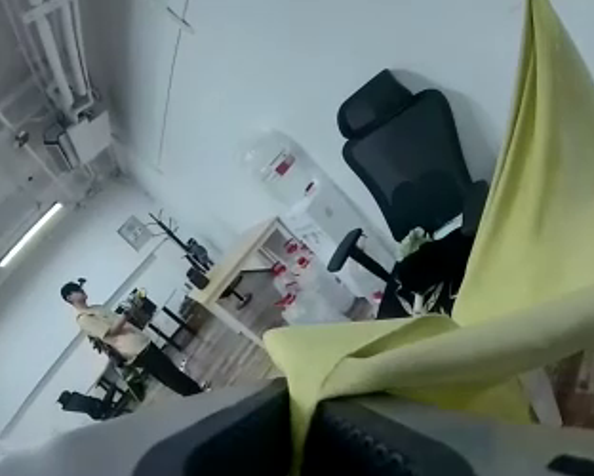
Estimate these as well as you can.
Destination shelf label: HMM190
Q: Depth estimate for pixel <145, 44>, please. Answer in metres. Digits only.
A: 1.75
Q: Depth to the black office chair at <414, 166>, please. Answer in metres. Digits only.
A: 1.14
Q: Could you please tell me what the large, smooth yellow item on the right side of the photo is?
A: A piece of yellow fabric.
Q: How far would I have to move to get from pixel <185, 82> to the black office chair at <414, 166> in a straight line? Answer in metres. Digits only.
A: 1.72
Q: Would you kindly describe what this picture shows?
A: A tilted view of a room with yellow cloth at the gripper in the foreground, a black office chair against a white wall, a water dispenser, a wooden table and a person in a cap standing in the background.
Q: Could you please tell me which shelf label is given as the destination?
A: HMM190
